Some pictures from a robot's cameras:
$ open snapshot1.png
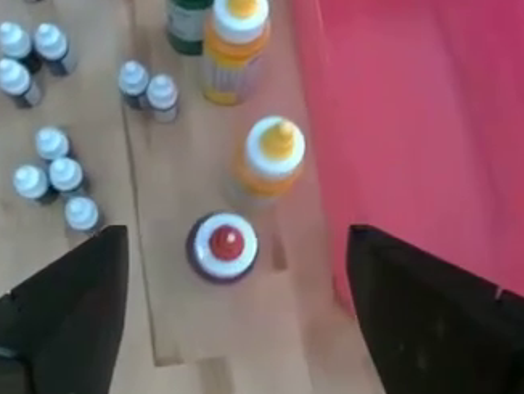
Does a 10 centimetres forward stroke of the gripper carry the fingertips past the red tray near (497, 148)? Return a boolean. False
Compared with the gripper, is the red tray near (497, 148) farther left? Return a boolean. False
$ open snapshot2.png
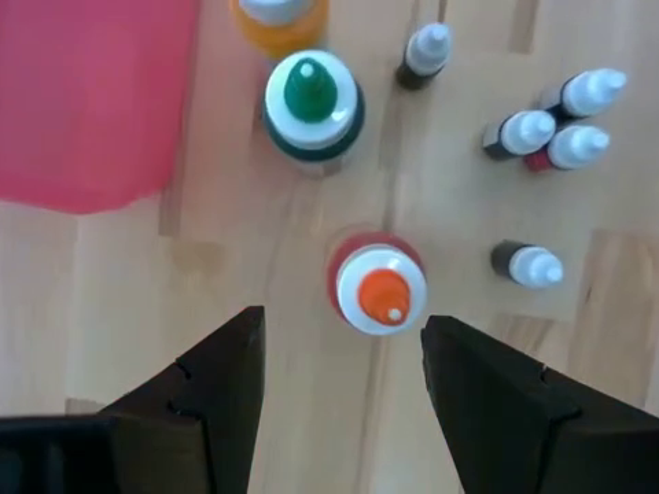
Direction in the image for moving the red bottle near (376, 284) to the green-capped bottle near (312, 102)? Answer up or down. Up
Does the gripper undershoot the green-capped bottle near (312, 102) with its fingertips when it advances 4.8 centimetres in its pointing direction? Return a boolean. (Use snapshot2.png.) False
